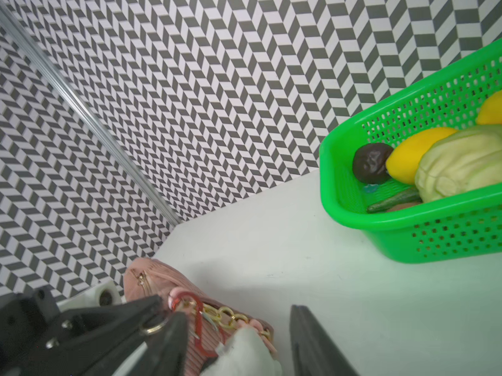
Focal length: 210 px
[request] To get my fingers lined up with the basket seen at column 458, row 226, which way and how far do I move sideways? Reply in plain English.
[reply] For the fingers to line up with the basket seen at column 458, row 226, the hand should shift 20 cm right.
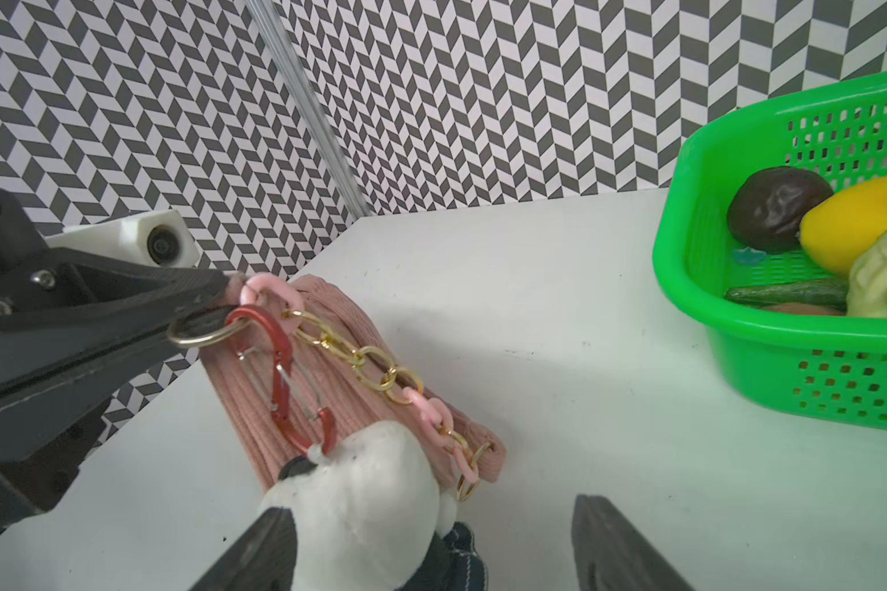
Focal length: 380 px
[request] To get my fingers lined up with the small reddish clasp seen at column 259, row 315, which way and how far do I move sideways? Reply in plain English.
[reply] For the fingers to line up with the small reddish clasp seen at column 259, row 315, the hand should shift 5 cm left.
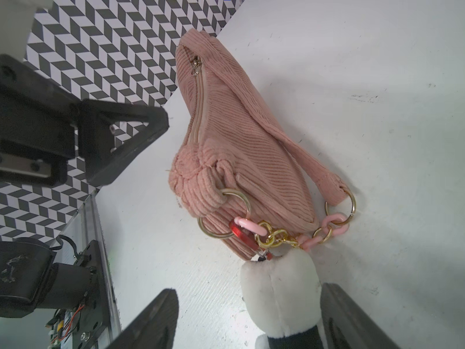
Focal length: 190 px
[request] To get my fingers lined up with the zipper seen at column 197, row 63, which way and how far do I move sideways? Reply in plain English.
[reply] For the fingers to line up with the zipper seen at column 197, row 63, the hand should shift 4 cm left.
